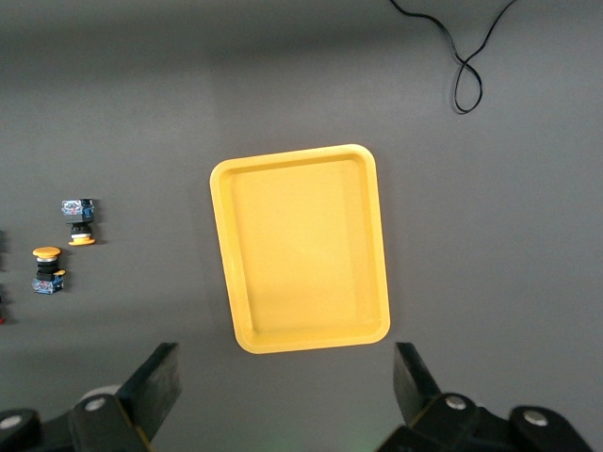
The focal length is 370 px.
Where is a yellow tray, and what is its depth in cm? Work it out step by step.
Position in the image: (226, 282)
Edge pixels: (290, 151), (311, 349)
Size in the image = √((311 − 290)² + (349 − 151)²) = 199 px
Physical size ≈ 33.8 cm
Depth = focal length × physical size / size in the image = 370 × 33.8 / 199 = 62.8 cm
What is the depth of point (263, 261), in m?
0.632
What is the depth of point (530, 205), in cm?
59.3
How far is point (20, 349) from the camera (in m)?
0.694
